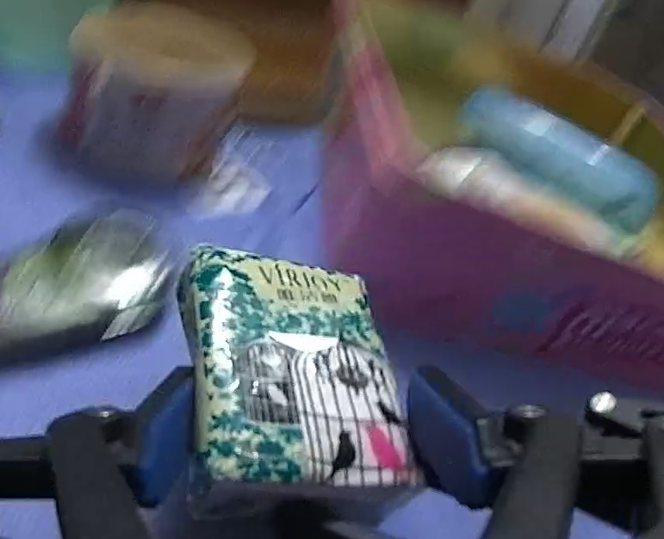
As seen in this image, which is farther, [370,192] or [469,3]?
[469,3]

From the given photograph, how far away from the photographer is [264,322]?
0.138 metres

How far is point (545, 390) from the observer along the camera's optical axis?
26.7 cm

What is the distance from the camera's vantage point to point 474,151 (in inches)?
14.25

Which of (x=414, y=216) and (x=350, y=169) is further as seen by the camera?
(x=350, y=169)

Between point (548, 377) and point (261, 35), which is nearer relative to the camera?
point (548, 377)

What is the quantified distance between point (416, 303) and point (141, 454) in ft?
0.569

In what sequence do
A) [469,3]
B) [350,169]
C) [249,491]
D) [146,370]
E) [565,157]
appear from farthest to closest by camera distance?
[469,3] > [565,157] > [350,169] > [146,370] > [249,491]

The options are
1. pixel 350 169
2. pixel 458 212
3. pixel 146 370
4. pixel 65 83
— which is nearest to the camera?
pixel 146 370

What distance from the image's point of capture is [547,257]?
242 mm

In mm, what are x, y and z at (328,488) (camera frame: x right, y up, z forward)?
(-1, -43, 121)

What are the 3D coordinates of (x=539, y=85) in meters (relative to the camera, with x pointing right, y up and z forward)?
(0.180, 0.157, 0.518)

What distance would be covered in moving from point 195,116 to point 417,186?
104 millimetres

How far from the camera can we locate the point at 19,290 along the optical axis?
186mm

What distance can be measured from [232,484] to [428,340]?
0.160 metres

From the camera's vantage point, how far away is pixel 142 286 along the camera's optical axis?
208mm

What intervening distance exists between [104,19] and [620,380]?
1.007 feet

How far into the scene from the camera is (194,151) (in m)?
0.279

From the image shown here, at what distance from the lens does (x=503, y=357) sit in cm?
27.4

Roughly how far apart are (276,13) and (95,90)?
277mm

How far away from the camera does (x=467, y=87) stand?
51.8cm

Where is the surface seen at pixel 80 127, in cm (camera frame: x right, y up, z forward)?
(-11.2, 6.2, 26.5)

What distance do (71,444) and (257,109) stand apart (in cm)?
30.5
